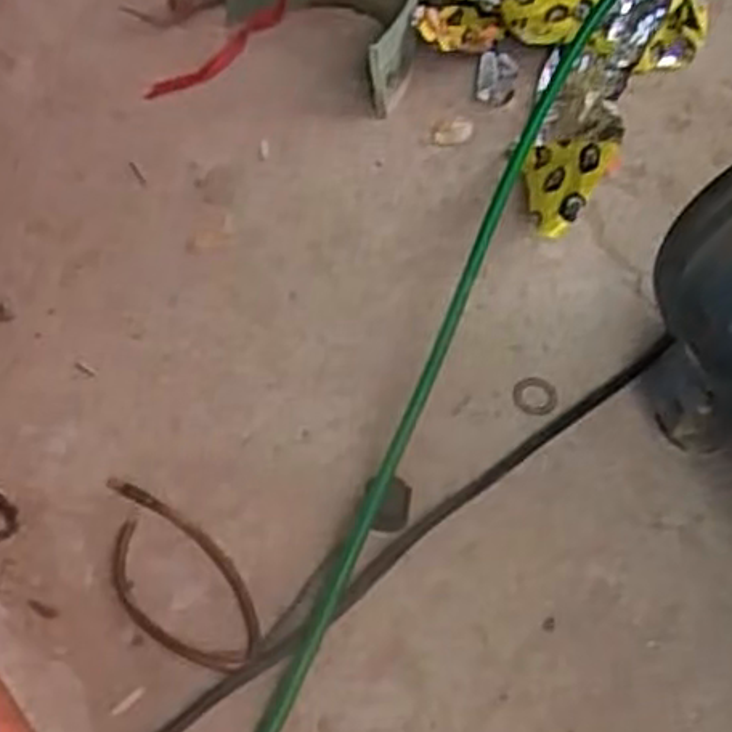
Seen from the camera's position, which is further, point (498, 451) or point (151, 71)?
point (151, 71)

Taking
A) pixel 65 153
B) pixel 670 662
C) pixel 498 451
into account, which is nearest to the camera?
pixel 670 662

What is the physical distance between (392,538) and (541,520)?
0.09 m

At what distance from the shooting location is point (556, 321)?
731 mm

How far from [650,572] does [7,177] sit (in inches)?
20.53

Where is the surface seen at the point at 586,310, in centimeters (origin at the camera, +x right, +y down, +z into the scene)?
(15.1, -3.8, 74.0)

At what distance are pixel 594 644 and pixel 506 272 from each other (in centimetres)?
27.2

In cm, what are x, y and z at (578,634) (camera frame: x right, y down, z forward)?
(11.9, 15.0, 60.8)

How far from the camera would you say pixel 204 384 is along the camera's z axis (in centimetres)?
68.8

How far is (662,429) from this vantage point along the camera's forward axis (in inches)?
27.01

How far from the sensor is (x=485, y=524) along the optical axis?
2.098 feet

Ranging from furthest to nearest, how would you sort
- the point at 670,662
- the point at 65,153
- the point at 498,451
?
the point at 65,153 → the point at 498,451 → the point at 670,662

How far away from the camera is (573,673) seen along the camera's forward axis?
0.59 m

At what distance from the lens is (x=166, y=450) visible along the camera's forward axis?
25.77 inches

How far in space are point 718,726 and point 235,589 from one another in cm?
27.0

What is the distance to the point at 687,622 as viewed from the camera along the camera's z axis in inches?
24.31

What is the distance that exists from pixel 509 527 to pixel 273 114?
38.7cm

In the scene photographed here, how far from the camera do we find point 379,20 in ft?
2.88

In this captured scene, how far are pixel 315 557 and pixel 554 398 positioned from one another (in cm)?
19.1

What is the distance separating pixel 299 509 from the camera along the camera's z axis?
643 mm

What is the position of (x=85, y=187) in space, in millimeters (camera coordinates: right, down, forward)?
(-205, -131, 786)

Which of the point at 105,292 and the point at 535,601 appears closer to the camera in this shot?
the point at 535,601
